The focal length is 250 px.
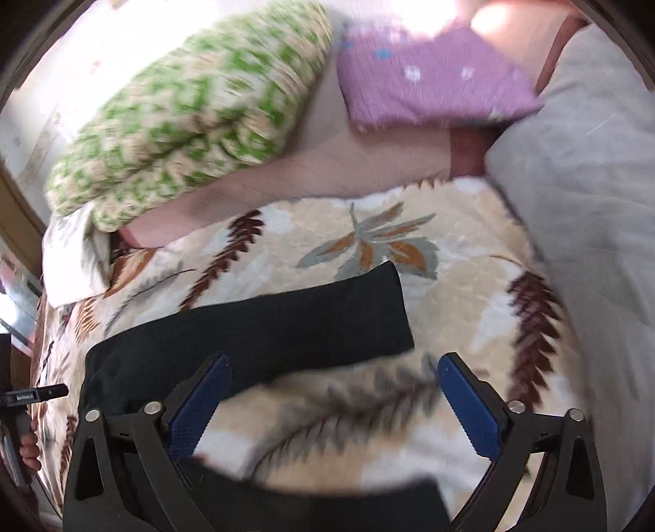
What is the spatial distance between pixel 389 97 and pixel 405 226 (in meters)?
0.167

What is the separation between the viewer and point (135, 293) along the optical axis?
362mm

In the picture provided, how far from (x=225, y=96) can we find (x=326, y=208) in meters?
0.207

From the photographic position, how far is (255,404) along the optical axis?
0.211 m

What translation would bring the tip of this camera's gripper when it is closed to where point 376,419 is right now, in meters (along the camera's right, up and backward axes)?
(0.033, -0.075, -0.051)

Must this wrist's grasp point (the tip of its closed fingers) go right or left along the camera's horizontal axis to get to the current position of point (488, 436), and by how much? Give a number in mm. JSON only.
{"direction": "right", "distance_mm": 50}

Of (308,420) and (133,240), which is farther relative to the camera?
(133,240)

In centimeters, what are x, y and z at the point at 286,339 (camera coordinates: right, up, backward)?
(-4.3, -5.2, -22.1)

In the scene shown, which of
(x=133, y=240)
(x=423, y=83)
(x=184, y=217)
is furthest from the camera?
(x=133, y=240)

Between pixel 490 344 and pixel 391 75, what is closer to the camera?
pixel 490 344

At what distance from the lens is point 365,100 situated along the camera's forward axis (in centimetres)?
25.1

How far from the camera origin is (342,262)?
11.37 inches

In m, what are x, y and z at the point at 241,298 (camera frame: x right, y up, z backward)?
(-0.112, -0.021, -0.291)

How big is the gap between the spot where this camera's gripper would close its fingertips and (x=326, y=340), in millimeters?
87

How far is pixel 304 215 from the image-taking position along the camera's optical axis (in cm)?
34.6

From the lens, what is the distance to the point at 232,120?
0.223 metres

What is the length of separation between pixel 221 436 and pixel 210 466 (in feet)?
0.127

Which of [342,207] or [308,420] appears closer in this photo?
[308,420]

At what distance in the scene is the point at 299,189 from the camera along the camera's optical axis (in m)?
0.357

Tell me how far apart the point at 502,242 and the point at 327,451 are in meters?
0.280

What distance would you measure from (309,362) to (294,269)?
0.123 metres

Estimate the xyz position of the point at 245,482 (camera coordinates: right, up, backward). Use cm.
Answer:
(-8.2, -18.5, -16.6)

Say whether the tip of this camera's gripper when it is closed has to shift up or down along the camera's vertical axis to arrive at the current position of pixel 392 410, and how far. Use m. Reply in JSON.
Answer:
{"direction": "down", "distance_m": 0.068}

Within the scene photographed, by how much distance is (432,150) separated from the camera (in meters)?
0.301

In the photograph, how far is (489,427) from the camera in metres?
0.061

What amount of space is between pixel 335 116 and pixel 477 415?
0.344 metres

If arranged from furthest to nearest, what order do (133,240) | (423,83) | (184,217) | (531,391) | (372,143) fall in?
(133,240) > (184,217) > (372,143) > (423,83) > (531,391)
